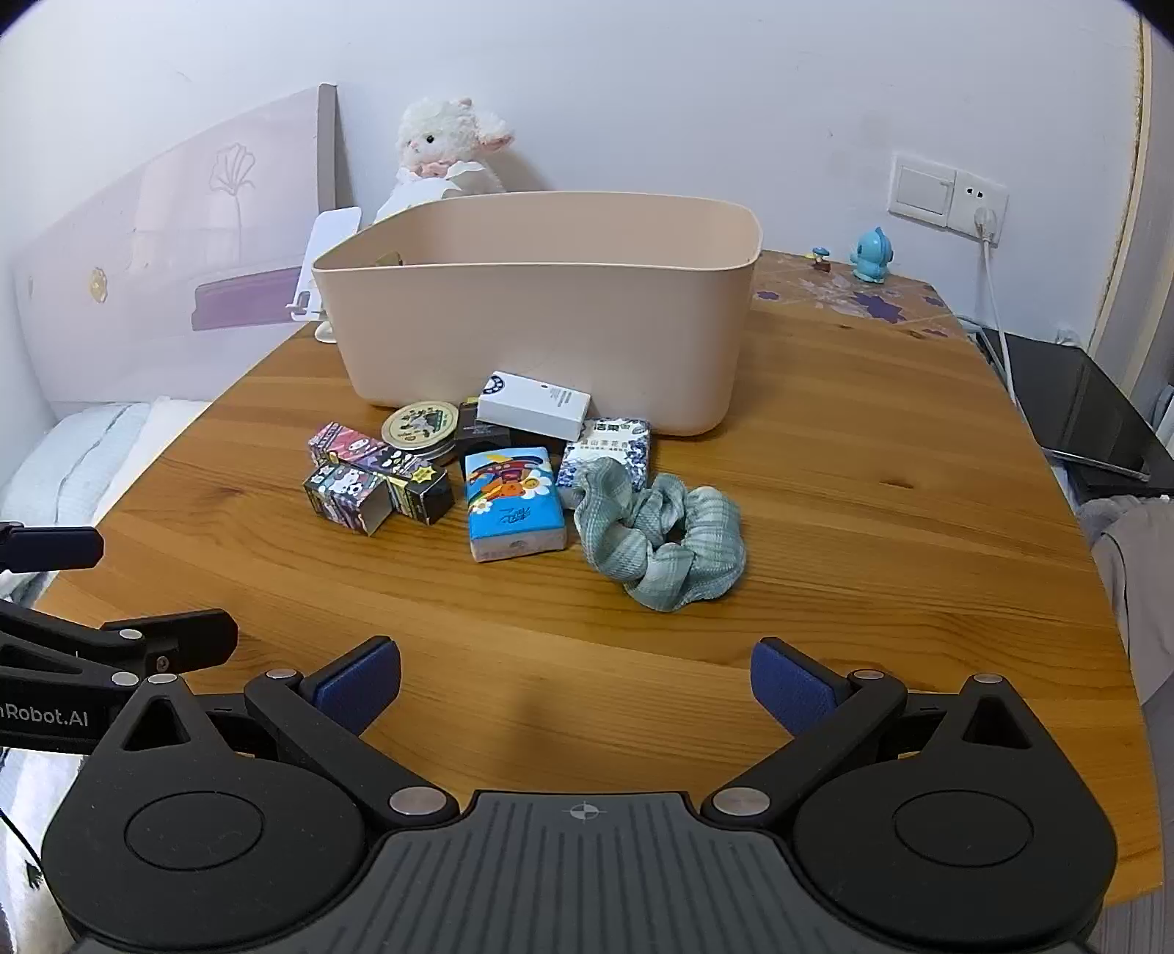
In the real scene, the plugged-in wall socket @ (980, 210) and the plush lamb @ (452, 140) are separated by 68.7 centimetres, point to point.
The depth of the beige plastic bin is 28.3 centimetres.
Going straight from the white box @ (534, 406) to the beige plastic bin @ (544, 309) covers 5.5 centimetres.
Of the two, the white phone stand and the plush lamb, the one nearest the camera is the white phone stand.
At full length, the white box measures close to 6.2 centimetres.
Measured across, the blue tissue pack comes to 4.7 centimetres.
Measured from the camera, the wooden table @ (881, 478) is 31.6 centimetres away.
